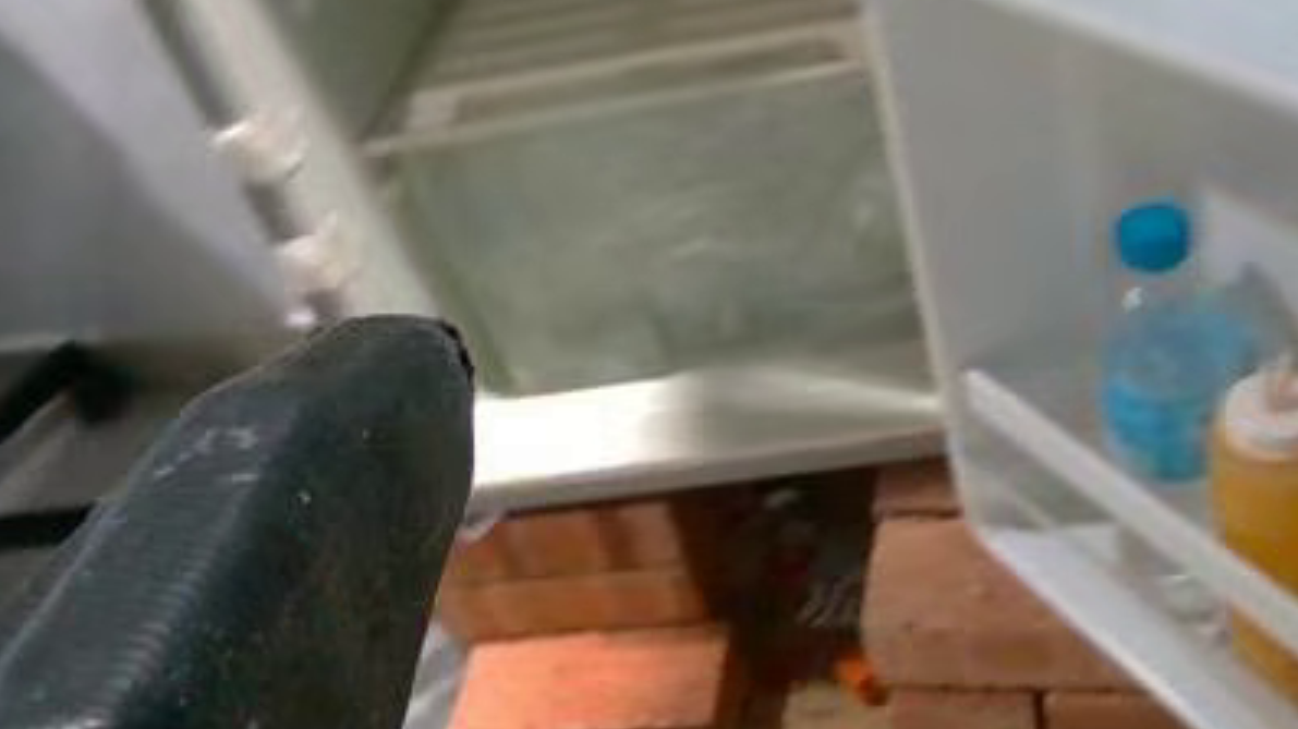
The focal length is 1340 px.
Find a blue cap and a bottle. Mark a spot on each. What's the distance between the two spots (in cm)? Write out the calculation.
Blue cap: pixel (1152, 233), depth ~ 52.5 cm
Bottle: pixel (1181, 338), depth ~ 54.1 cm
Offset across the image ~ 4.5 cm
Depth offset = 54.1 - 52.5 = 1.6 cm
Distance = sqrt(offset across the image**2 + depth offset**2) = sqrt(4.5**2 + 1.6**2) = 4.8 cm
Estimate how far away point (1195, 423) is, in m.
0.547
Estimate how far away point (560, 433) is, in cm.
90.9
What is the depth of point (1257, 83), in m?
0.386
